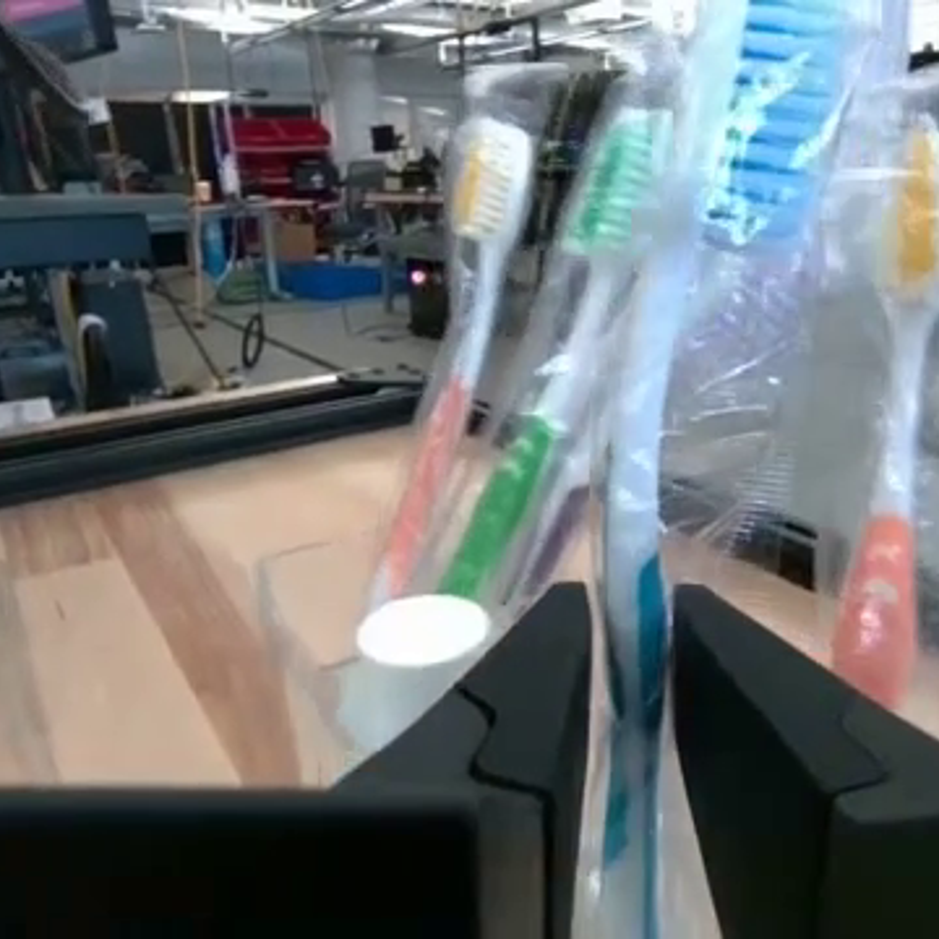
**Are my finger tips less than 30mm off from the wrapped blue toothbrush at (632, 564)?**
yes

